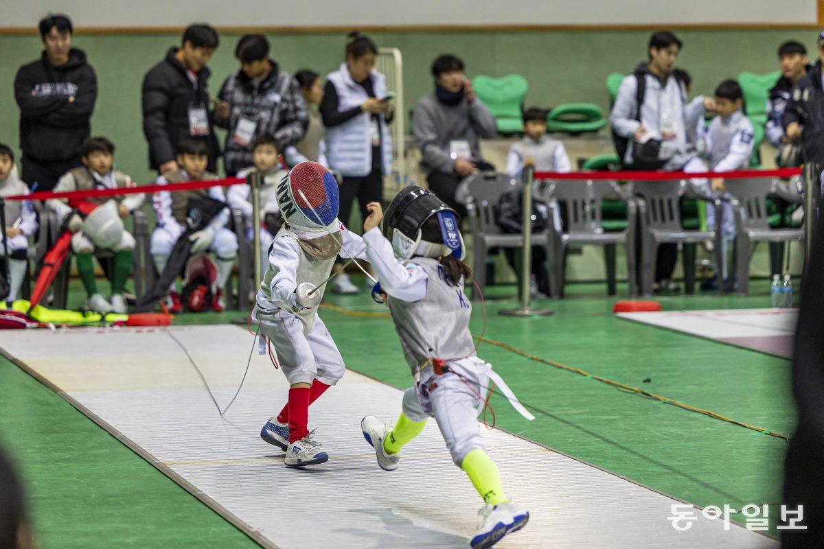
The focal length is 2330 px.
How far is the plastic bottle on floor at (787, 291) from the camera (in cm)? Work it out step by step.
Endpoints: (787, 274), (788, 307)
Real size ≈ 24.0 cm
Size in the image = √((788 - 787)² + (307 - 274)²) = 33 px
Depth = focal length · real size / size in the image = 2330 · 24.0 / 33 = 1694.5 cm
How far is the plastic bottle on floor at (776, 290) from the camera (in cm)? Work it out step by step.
Endpoints: (776, 274), (775, 307)
Real size ≈ 25.4 cm
Size in the image = √((776 - 775)² + (307 - 274)²) = 33 px
Depth = focal length · real size / size in the image = 2330 · 25.4 / 33 = 1793.4 cm
